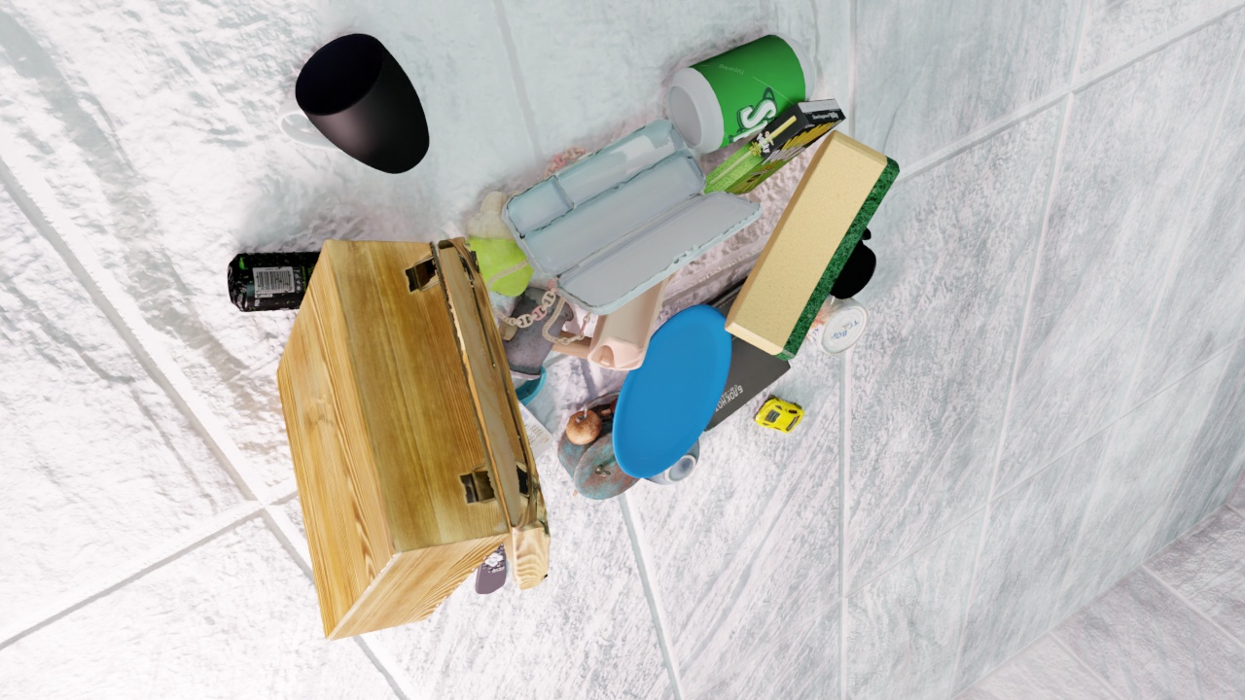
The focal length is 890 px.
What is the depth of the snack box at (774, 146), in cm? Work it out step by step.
Edges: (707, 193), (832, 99)
Real span ≈ 16.9 cm
Span in the image = √((832 − 707)² + (193 − 99)²) = 156 px
Depth = focal length × real span / span in the image = 890 × 16.9 / 156 = 96.4 cm
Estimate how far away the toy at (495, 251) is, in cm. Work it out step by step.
Edges: (483, 198), (518, 296)
Real span ≈ 10.5 cm
Span in the image = √((518 − 483)² + (296 − 198)²) = 104 px
Depth = focal length × real span / span in the image = 890 × 10.5 / 104 = 89.9 cm
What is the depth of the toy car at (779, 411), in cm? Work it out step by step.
Edges: (759, 408), (800, 421)
Real span ≈ 6.5 cm
Span in the image = √((800 − 759)² + (421 − 408)²) = 43 px
Depth = focal length × real span / span in the image = 890 × 6.5 / 43 = 134.5 cm
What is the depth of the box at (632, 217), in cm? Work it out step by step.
Edges: (533, 269), (698, 164)
Real span ≈ 19.1 cm
Span in the image = √((698 − 533)² + (269 − 164)²) = 196 px
Depth = focal length × real span / span in the image = 890 × 19.1 / 196 = 86.7 cm
